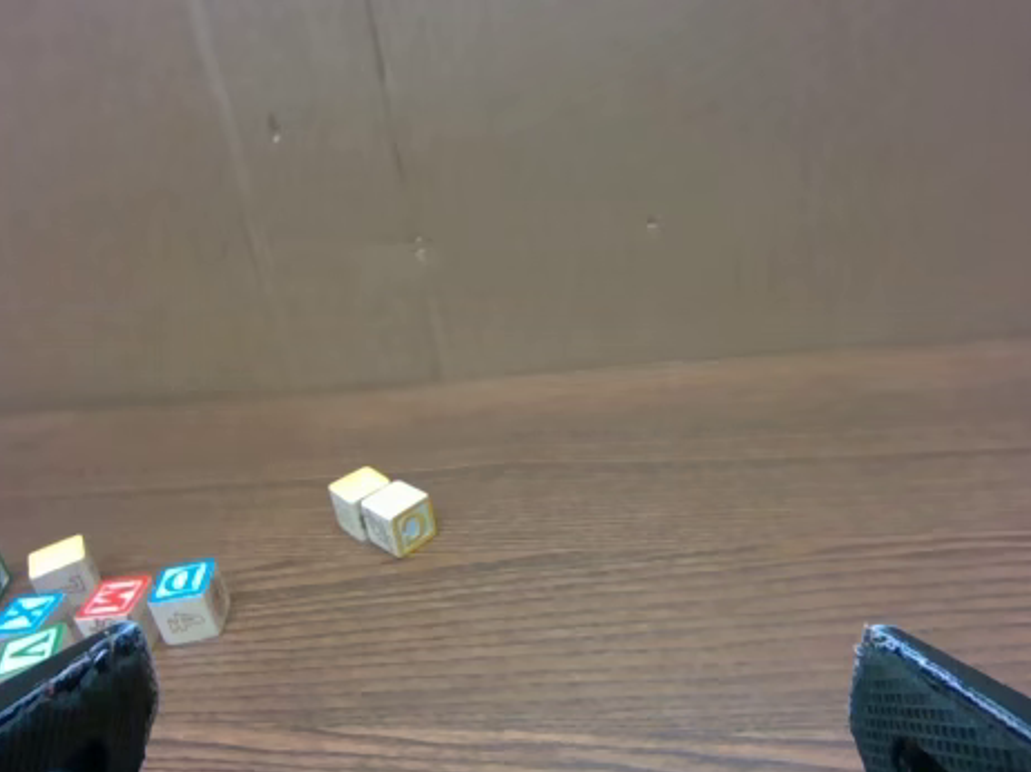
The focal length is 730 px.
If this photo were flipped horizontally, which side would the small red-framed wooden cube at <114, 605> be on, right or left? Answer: right
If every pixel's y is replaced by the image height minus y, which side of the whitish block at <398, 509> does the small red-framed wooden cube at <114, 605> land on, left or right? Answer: left
